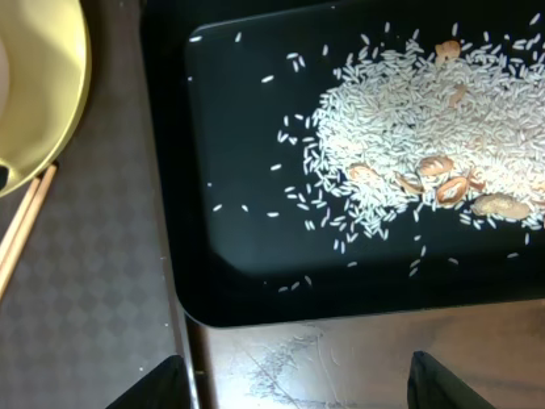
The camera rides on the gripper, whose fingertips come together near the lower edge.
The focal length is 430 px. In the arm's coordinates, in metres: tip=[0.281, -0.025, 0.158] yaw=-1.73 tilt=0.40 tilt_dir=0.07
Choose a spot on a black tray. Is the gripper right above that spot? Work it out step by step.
Black tray: at (243, 254)
Going straight down, the gripper lands at: (318, 282)
Error right in the image ≈ -0.046 m
Error up in the image ≈ 0.016 m
Image right, in the arm's axes = (cos(yaw), sin(yaw)) = (cos(-1.73), sin(-1.73)) = (-0.159, -0.987)
Image up, in the arm's axes = (-sin(yaw), cos(yaw)) = (0.987, -0.159)
Move = error right · image right + error up · image up = -0.046 · (-0.159, -0.987) + 0.016 · (0.987, -0.159) = (0.023, 0.043) m
New position = tip + move = (0.281, -0.025) + (0.023, 0.043) = (0.304, 0.018) m
Length of the move = √(0.023² + 0.043²) = 0.049 m
Lined up (within 0.02 m)? 0.049 ≥ 0.02, so no
